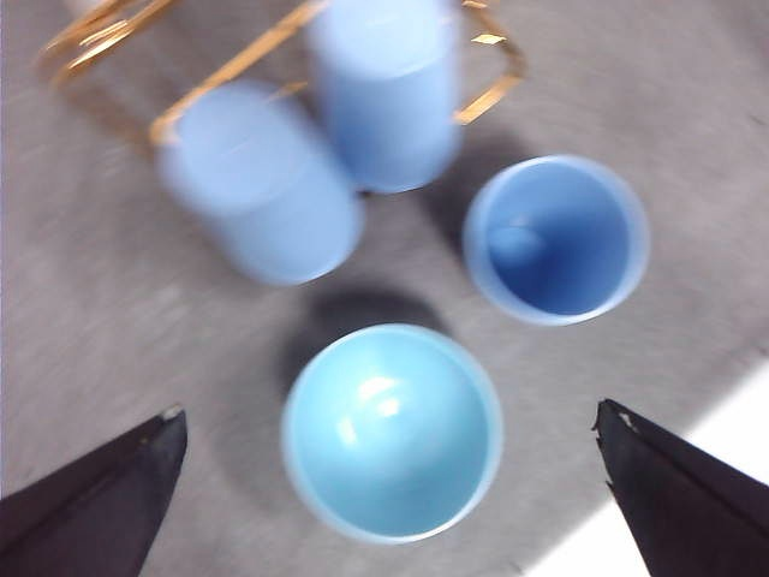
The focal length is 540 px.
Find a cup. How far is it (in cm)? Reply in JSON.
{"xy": [556, 231], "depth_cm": 34.1}
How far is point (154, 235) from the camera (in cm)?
37.7
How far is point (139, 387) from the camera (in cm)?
37.0
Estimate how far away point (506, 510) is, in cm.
36.2
